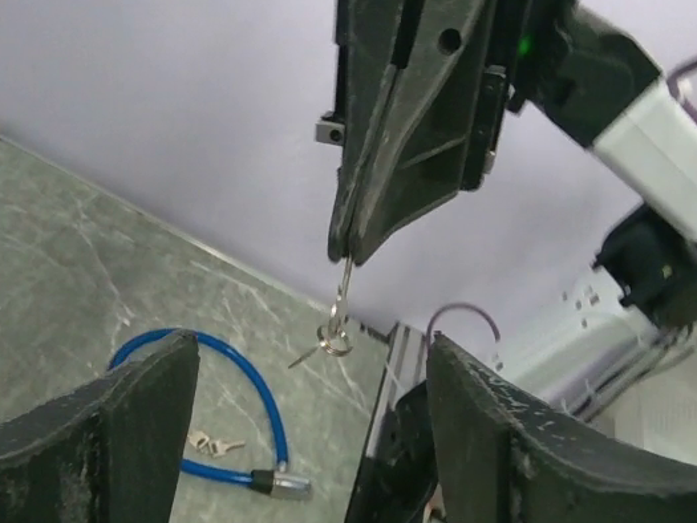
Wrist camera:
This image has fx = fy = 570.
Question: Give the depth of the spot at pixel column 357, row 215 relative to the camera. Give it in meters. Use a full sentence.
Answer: The range from the camera to the spot at pixel column 357, row 215 is 0.184 m.

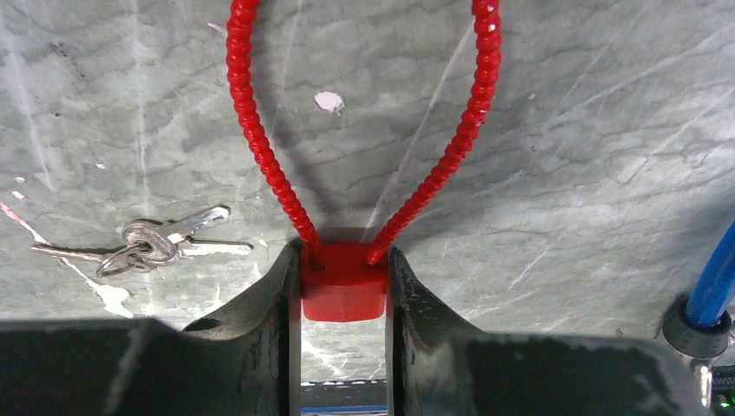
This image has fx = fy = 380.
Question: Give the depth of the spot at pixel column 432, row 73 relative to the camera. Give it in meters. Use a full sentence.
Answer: The range from the camera to the spot at pixel column 432, row 73 is 0.096 m.

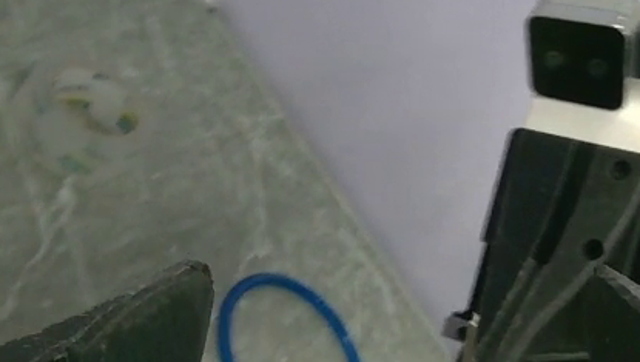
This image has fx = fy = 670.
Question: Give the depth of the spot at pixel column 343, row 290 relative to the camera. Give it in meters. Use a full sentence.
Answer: The range from the camera to the spot at pixel column 343, row 290 is 0.787 m.

